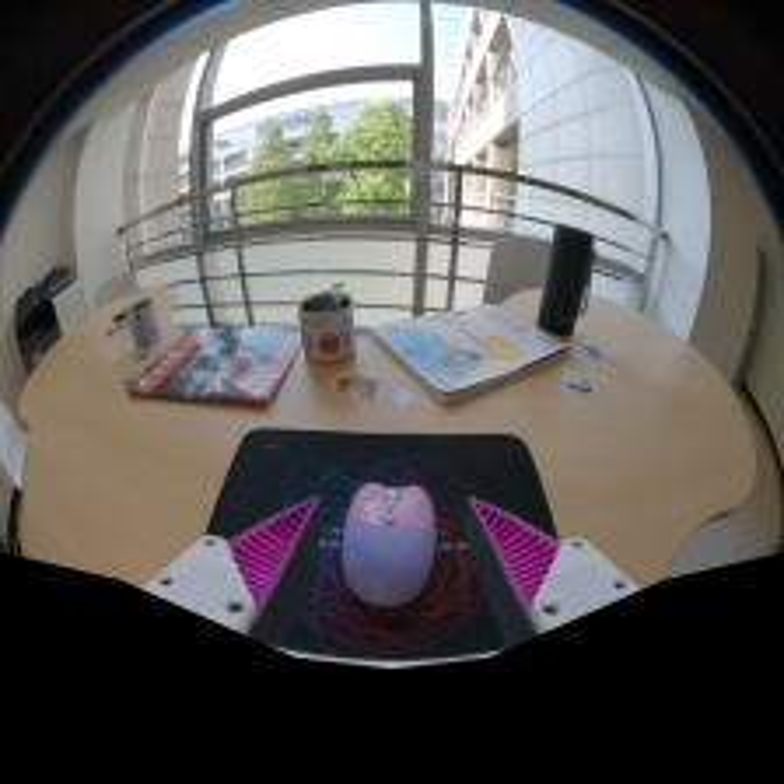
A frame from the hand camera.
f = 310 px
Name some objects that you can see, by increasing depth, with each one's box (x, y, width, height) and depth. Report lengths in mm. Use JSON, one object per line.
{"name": "pink computer mouse", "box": [343, 483, 95, 123], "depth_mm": 189}
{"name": "black mouse pad", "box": [206, 430, 350, 232], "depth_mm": 267}
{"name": "green potted plant", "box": [298, 284, 59, 84], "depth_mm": 362}
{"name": "small sticker", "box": [392, 388, 24, 22], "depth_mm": 365}
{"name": "small sticker", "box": [564, 371, 28, 21], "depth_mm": 405}
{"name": "red magazine", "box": [130, 326, 171, 76], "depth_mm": 409}
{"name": "small sticker", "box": [592, 364, 24, 21], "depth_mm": 426}
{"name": "black cylindrical bottle", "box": [539, 224, 56, 112], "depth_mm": 434}
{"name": "small can", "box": [126, 301, 35, 45], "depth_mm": 452}
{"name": "white chair", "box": [483, 238, 67, 66], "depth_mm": 1101}

